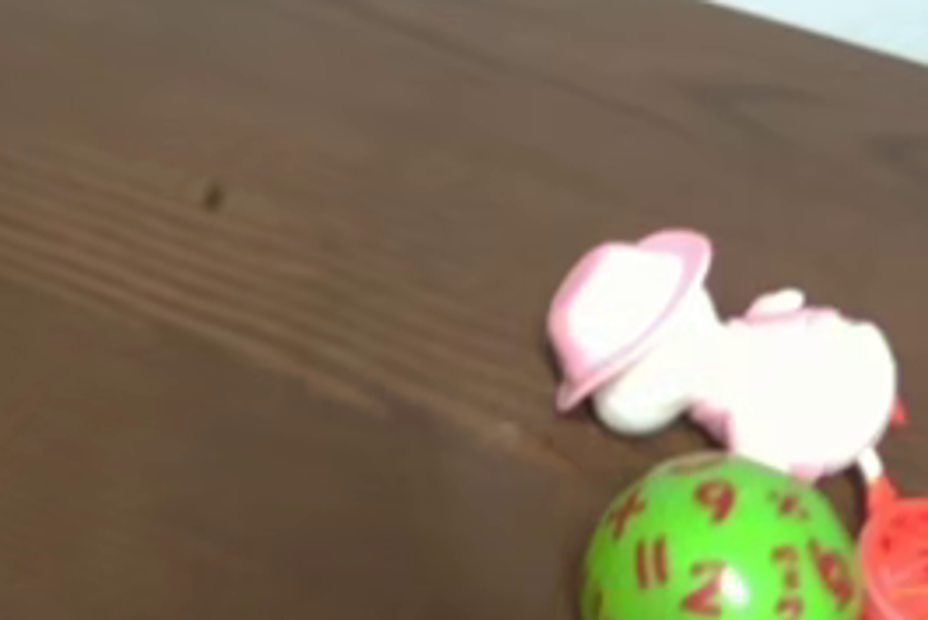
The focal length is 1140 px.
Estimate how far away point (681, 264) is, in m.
0.337
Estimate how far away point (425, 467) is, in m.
0.335
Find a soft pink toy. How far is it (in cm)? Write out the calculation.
Pixel: (782, 373)
Edge pixels: (555, 306), (894, 391)
Size in the image = sqrt((894 - 555)^2 + (391 - 306)^2) = 349 px
True size: about 10.3 cm
Distance from the camera = focal length * true size / size in the image = 1140 * 10.3 / 349 = 33.6 cm
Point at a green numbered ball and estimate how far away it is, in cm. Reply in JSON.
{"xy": [719, 562], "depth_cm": 24.8}
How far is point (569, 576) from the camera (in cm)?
31.5
